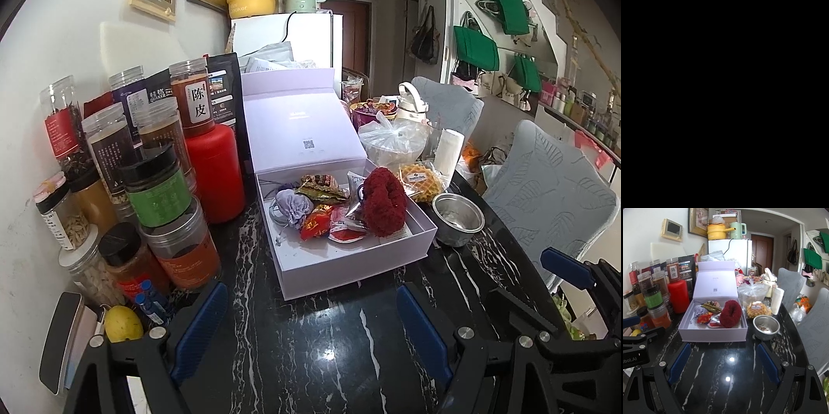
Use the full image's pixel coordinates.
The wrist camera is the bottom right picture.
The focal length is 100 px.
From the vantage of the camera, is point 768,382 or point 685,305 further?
point 685,305

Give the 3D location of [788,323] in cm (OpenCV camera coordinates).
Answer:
(29.9, 5.3, 39.4)

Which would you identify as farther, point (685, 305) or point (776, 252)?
point (776, 252)

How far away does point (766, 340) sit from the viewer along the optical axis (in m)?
0.300

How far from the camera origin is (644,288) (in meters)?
0.286

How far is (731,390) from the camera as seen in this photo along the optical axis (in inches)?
7.02

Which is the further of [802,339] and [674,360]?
[802,339]

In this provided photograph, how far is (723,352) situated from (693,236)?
1.057m

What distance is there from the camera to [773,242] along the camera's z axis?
2685 mm

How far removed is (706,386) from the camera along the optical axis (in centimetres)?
18.5

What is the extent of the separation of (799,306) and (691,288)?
1.910 meters

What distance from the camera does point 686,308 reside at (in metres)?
0.455

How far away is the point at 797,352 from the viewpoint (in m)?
0.254

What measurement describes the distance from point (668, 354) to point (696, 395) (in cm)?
16.4

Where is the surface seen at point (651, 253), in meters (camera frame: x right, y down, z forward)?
(-0.417, -0.334, 0.360)

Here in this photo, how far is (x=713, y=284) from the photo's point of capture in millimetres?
500

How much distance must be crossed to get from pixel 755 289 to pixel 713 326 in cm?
26.0

